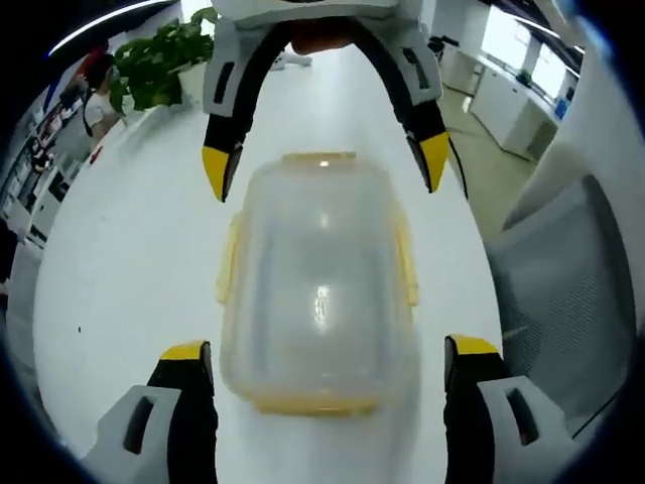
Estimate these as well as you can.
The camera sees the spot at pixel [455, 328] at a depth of 0.17 m.
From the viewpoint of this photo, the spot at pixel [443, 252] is 0.21 m away.
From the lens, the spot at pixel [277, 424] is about 0.13 m away.
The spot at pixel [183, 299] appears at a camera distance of 0.18 m.
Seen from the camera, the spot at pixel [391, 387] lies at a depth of 0.15 m.
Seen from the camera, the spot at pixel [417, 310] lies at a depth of 0.18 m.
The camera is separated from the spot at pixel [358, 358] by 0.16 m.
